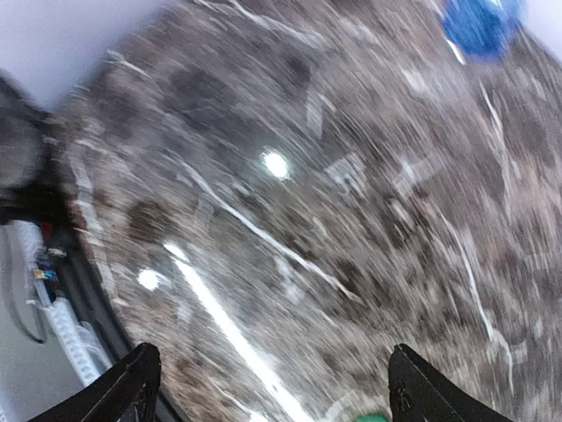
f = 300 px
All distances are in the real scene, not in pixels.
Find the distance between pixel column 415, row 206 and pixel column 374, row 156. Answer: Roughly 0.067 m
How far would I have to move to get from pixel column 396, row 135 to pixel column 380, row 340 in a straight line? Answer: Roughly 0.212 m
Quick one: pixel column 234, row 38 nearer the lens than pixel column 374, row 156? True or false? Answer: False
For this photo, is pixel column 89, row 55 or pixel column 380, row 340 closer to the camera? Answer: Pixel column 380, row 340
